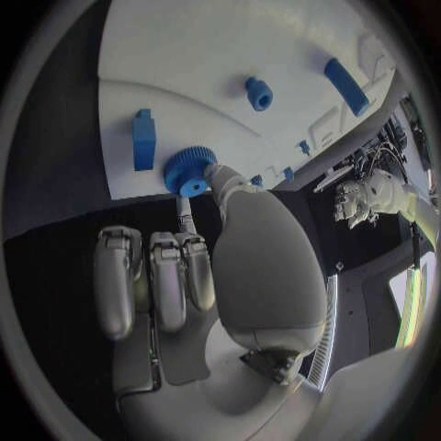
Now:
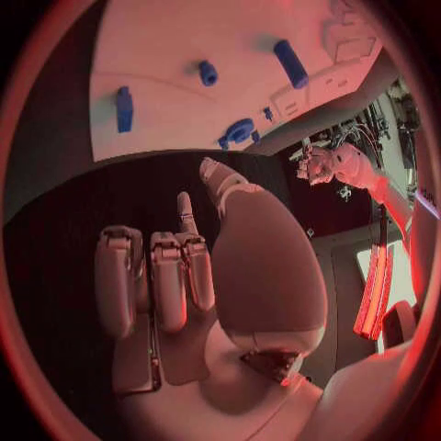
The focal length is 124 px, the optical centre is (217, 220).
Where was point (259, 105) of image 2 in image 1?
[297, 138]
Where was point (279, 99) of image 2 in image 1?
[318, 130]
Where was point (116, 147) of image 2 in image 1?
[135, 186]
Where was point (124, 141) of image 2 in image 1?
[145, 181]
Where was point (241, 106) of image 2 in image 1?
[280, 140]
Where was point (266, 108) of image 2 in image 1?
[303, 141]
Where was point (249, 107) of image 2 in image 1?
[289, 140]
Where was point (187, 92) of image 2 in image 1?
[225, 121]
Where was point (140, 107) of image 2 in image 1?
[164, 138]
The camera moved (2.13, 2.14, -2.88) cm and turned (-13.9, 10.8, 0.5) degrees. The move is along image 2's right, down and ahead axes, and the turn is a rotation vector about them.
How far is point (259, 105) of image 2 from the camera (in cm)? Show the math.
Match in image 1: (297, 138)
Lens distortion: too large to triangulate
Depth by eye ≈ 16.6 cm
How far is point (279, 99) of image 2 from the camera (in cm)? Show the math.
Match in image 1: (318, 130)
Lens distortion: too large to triangulate
Depth by eye ≈ 14.8 cm
